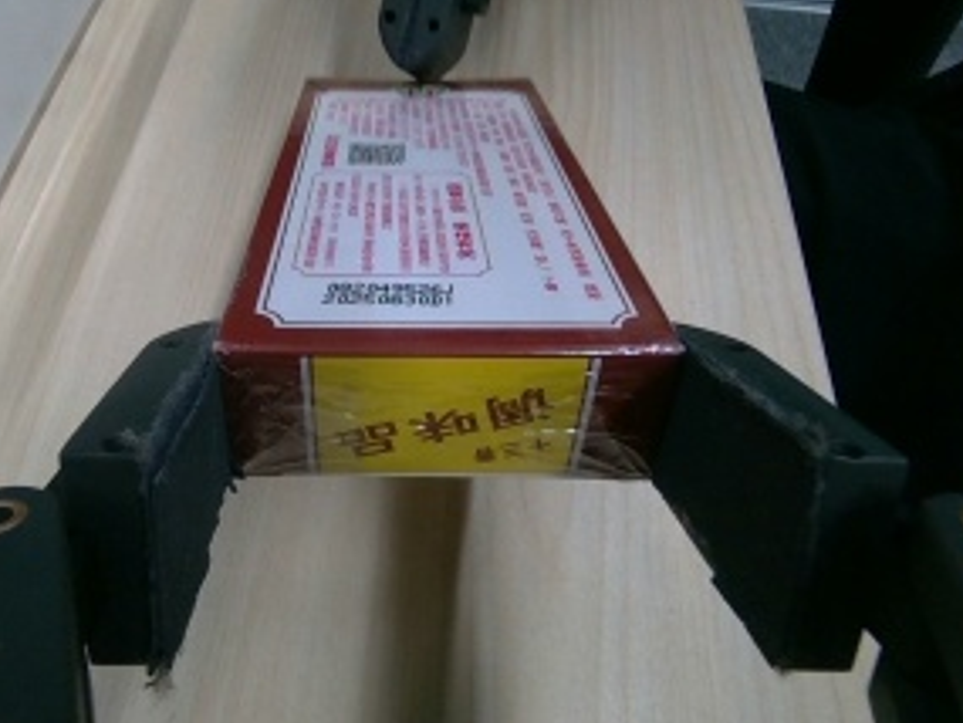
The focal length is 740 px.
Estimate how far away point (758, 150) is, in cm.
21.8
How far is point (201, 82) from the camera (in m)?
0.227
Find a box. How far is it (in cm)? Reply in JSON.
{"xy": [444, 342], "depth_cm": 8.6}
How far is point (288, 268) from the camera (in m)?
0.098
